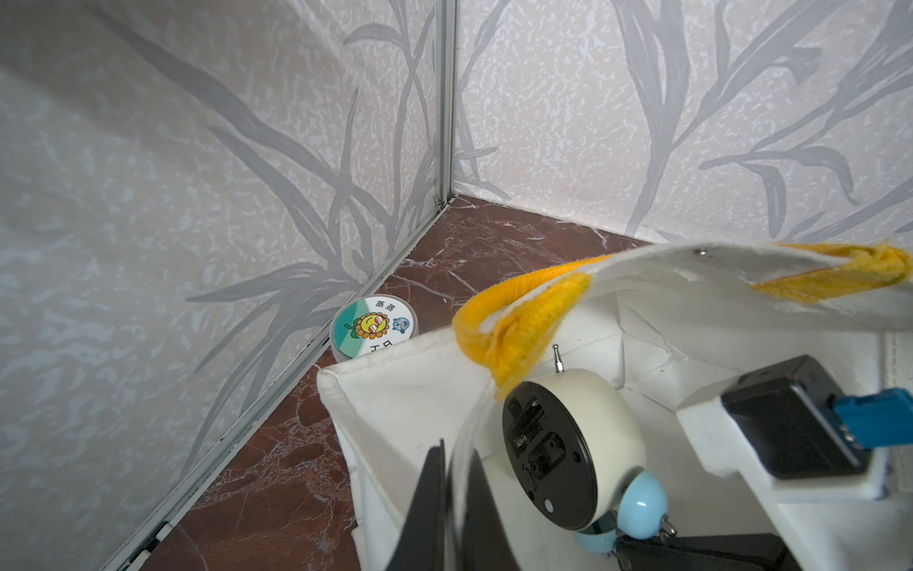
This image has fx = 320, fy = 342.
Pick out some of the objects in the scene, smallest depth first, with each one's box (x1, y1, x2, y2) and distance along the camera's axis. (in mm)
1. white alarm clock: [502, 345, 672, 551]; 180 mm
2. round sticker tin: [331, 294, 418, 361]; 306 mm

